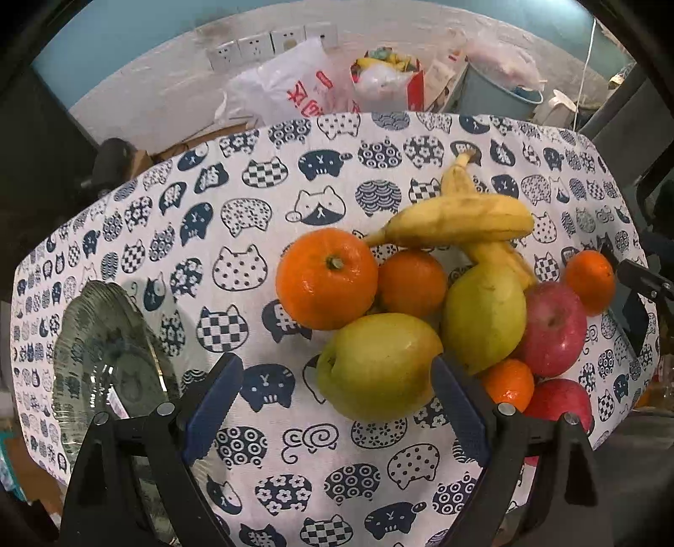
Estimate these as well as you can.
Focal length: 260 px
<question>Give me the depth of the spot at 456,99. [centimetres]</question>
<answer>54.7 centimetres</answer>
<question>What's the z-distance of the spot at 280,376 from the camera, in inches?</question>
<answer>6.6 inches</answer>
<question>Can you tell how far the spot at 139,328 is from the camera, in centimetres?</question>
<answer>13.9 centimetres</answer>
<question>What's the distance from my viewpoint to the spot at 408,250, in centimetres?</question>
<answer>16.6 centimetres</answer>
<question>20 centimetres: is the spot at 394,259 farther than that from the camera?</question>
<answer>no</answer>
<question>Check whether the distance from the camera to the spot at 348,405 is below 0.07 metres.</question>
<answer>no</answer>
